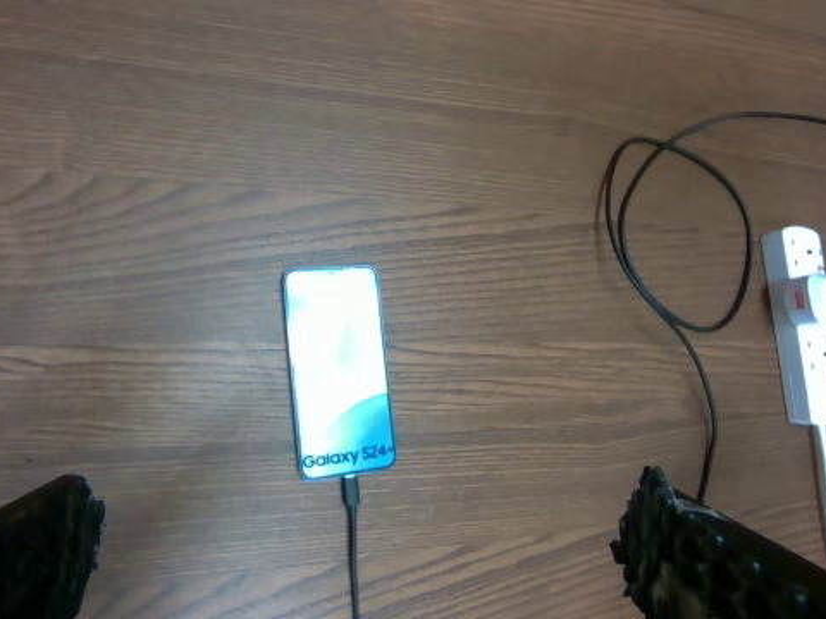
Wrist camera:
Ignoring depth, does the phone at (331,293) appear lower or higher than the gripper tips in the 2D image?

higher

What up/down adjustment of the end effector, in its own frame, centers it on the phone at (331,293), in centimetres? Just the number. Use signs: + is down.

10.6

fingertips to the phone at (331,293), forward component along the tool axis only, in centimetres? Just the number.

32.4

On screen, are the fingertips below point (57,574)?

no

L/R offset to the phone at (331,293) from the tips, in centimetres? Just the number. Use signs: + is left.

3.0

